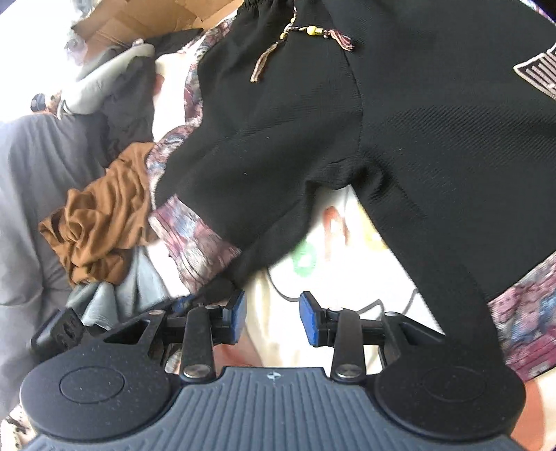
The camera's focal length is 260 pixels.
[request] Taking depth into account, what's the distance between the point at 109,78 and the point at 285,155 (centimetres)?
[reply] 49.8
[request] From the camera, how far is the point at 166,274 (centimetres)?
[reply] 35.7
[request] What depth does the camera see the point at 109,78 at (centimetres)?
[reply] 39.8
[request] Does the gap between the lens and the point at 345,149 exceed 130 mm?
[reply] yes
